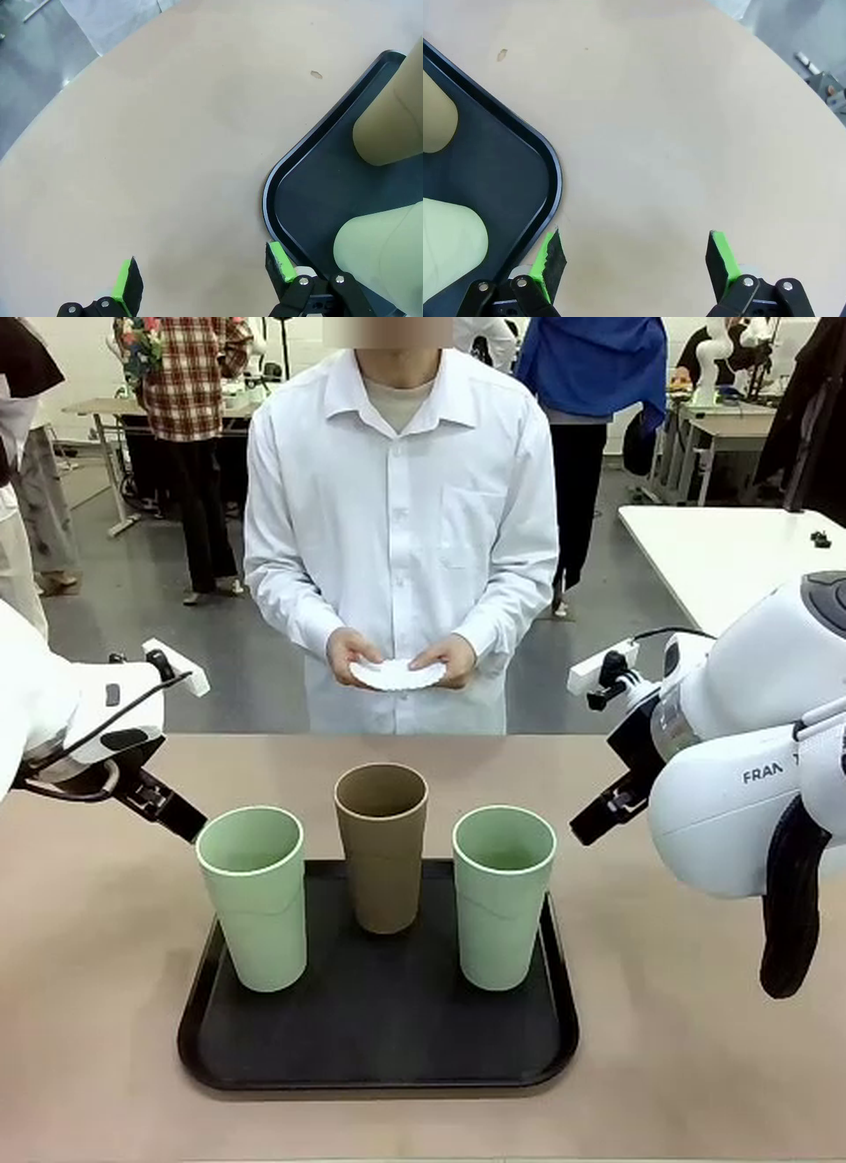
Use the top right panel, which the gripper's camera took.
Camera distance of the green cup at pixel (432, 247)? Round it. about 5 in
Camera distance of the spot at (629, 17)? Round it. about 11 in
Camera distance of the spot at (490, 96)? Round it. about 9 in
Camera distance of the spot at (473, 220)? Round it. about 8 in
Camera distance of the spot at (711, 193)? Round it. about 10 in
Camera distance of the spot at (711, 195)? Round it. about 10 in
